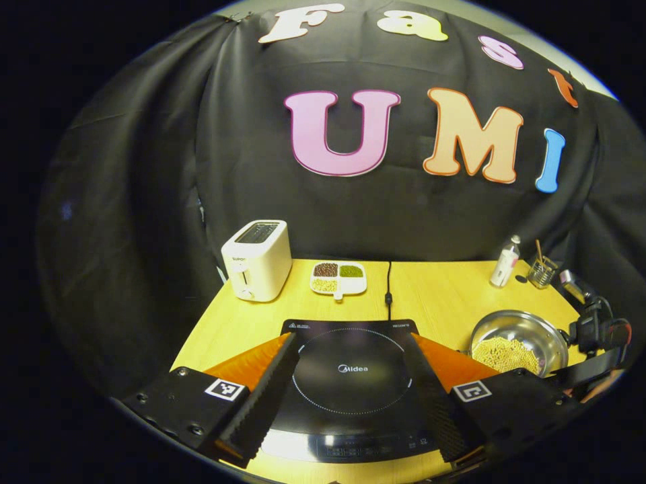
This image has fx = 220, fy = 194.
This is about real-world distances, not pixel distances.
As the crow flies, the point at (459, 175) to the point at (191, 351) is 85.0 centimeters.
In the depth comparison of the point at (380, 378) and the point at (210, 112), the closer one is the point at (380, 378).
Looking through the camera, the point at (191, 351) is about 34.4 centimeters away.
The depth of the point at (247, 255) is 46.5 centimeters.
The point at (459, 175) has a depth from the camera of 49.7 centimeters.
